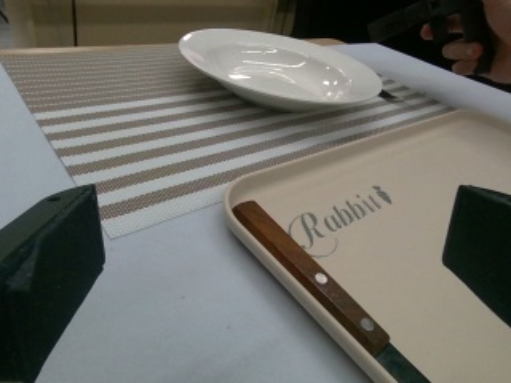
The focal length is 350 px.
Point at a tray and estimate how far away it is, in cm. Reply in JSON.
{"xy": [392, 176], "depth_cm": 27.2}
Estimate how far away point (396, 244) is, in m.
0.21
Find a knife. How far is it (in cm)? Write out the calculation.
Pixel: (294, 259)
Edges: (320, 304), (339, 286)
Size in the image = sqrt((339 - 320)^2 + (304 - 286)^2) = 26 px
Physical size: about 1.2 cm
Distance from the camera = focal length * physical size / size in the image = 350 * 1.2 / 26 = 16.2 cm
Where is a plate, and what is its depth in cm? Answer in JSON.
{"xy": [286, 74], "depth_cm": 41.7}
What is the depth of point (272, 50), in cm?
43.1
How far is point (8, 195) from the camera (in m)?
0.19
